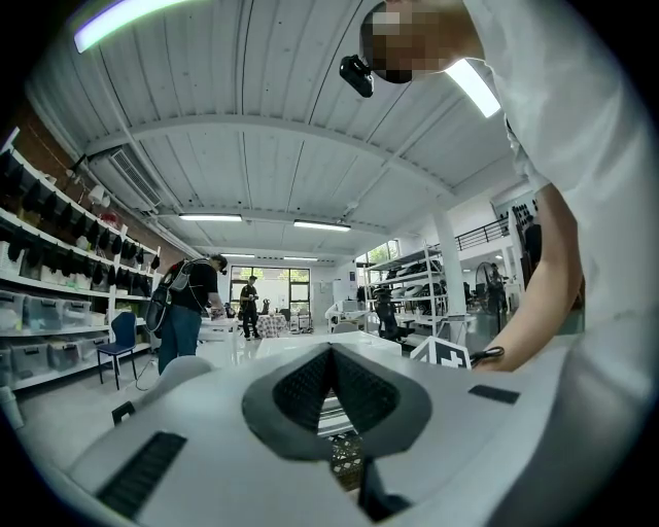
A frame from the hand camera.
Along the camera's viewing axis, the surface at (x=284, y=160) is 1.93 m out.
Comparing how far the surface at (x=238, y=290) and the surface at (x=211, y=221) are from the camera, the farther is the surface at (x=238, y=290).
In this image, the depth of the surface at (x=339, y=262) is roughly 5.66 m.
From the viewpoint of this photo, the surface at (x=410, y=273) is 3.00 m away.
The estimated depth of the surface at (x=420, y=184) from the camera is 2.41 m.
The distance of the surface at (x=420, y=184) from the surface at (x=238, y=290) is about 5.91 m.
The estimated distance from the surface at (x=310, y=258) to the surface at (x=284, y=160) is 3.62 m.
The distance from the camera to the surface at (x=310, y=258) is 5.32 m.
